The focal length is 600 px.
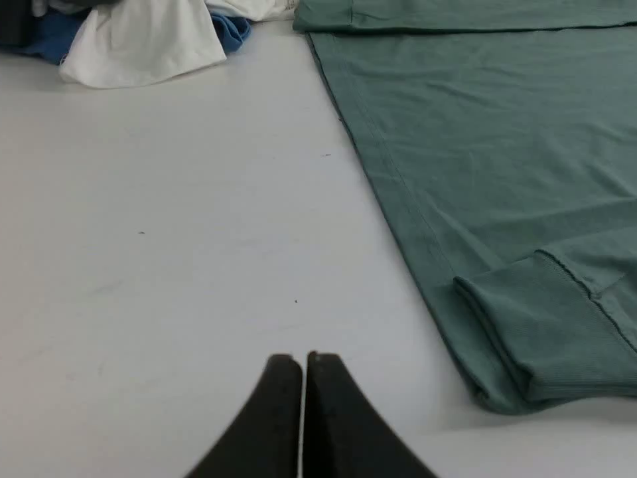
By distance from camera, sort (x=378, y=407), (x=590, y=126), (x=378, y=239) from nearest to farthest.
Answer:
1. (x=378, y=407)
2. (x=378, y=239)
3. (x=590, y=126)

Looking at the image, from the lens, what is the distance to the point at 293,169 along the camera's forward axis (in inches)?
16.20

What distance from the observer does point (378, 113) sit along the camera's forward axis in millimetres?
473

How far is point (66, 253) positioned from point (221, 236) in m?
0.09

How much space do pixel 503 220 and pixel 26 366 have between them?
0.900 ft

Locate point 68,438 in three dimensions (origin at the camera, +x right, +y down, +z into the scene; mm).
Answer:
(-104, 83, 246)

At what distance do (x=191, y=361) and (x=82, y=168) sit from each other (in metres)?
0.20

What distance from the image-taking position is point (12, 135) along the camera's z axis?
0.44 meters

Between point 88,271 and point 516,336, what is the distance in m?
0.23

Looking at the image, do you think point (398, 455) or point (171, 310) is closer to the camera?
point (398, 455)

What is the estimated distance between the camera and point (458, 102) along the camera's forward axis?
1.587 ft

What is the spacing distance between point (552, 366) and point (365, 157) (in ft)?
0.68

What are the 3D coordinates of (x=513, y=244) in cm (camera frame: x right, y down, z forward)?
(11.2, 0.3, 35.2)

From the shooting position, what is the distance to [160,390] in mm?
266

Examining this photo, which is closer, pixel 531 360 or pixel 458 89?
pixel 531 360

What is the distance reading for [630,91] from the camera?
0.49 meters

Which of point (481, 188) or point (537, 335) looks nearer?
point (537, 335)

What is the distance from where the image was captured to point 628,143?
432mm

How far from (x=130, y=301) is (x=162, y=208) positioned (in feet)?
0.27

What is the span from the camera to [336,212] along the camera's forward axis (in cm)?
37.4

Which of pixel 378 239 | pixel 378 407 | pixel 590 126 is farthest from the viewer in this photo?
pixel 590 126

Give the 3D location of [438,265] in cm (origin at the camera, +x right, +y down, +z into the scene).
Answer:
(6.6, 1.5, 33.6)

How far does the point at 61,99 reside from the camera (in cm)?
49.1
